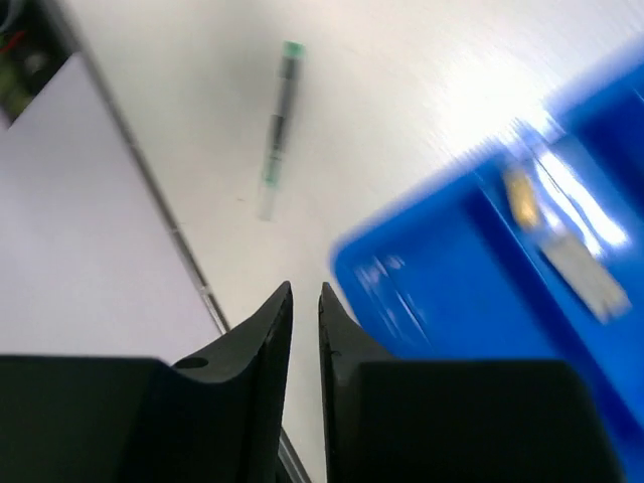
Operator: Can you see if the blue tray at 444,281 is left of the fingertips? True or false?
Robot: false
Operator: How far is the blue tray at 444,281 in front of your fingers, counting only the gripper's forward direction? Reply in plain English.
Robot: Along the gripper's pointing direction, the blue tray at 444,281 lies ahead of the fingertips by 73 millimeters.
